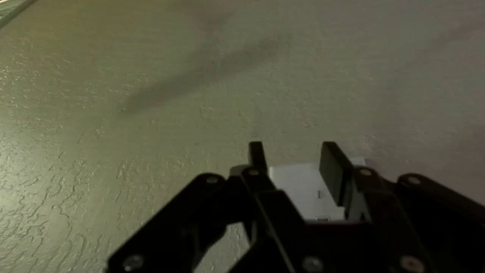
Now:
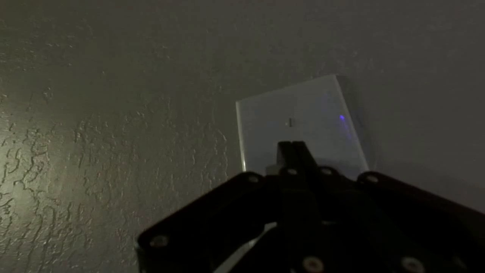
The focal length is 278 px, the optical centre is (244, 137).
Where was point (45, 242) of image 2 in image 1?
[70, 269]
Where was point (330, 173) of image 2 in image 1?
on the gripper
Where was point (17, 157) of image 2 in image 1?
[60, 183]
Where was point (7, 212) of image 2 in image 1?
[40, 233]
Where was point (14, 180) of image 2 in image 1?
[53, 204]
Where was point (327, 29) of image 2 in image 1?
[358, 117]
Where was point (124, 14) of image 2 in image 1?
[179, 75]
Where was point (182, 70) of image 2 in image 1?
[224, 130]
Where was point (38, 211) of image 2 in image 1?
[69, 237]
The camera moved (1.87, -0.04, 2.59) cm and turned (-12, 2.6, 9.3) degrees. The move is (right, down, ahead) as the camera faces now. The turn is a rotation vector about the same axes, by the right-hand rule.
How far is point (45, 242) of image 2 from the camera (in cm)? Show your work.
In image 1: (70, 269)
Lens distortion: small
With the camera's turn undone = (70, 269) rotated by (12, -2.6, -9.3) degrees = (85, 231)
Parallax in x = 85 − 45 = 40 px
Pixels from centre = 85 − 244 = -159 px
Depth = (focal length × move right − pixels from centre × move ahead) ÷ parallax = (278 × 1.87 − (-159) × 2.59) ÷ 40 = (519.86 − (-411.81)) ÷ 40 = 931.67 ÷ 40 = 23.3 cm
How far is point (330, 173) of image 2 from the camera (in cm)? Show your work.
In image 1: it moves with the camera, so can't triangulate
Depth by eye ≈ 12.6 cm
